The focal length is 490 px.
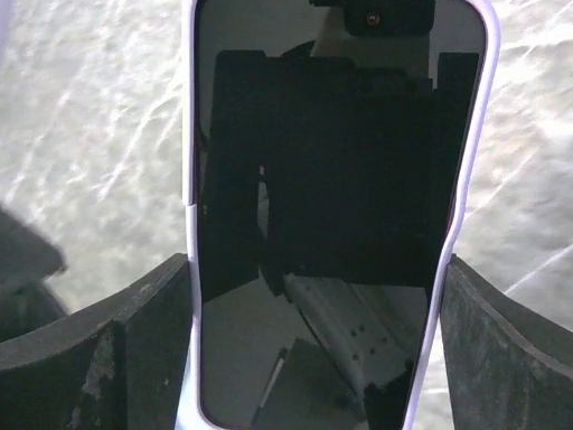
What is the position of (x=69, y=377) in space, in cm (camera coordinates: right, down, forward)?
(-3.4, 2.6, 8.1)

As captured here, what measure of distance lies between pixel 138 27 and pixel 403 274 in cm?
38.4

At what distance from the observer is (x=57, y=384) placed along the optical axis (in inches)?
3.04

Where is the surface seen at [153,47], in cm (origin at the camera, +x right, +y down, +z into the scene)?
(-10.9, -13.9, 41.4)

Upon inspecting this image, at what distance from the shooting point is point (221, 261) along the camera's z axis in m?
0.138

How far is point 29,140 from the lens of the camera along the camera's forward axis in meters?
0.565

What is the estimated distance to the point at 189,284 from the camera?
0.455 ft

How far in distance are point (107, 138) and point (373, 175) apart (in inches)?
15.11

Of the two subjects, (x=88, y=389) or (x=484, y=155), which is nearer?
(x=88, y=389)

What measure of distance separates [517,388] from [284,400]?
0.093m

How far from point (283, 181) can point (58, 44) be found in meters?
0.499

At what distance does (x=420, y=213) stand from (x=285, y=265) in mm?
40

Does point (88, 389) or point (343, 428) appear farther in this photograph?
point (343, 428)

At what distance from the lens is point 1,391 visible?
66 mm

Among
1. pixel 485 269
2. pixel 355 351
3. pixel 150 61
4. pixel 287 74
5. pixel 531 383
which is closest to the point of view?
pixel 531 383

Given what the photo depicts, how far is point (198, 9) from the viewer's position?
0.112 m

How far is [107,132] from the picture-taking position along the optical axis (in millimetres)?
455

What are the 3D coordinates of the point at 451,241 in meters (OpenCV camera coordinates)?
(0.044, 0.007, 0.126)

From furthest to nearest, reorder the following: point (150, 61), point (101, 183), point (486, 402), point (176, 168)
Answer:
point (101, 183) → point (150, 61) → point (176, 168) → point (486, 402)

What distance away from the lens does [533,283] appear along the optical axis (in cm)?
20.8

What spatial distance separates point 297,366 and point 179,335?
0.040 m

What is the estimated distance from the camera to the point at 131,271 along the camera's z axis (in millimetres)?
417

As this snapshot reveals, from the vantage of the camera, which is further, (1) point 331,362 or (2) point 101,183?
(2) point 101,183
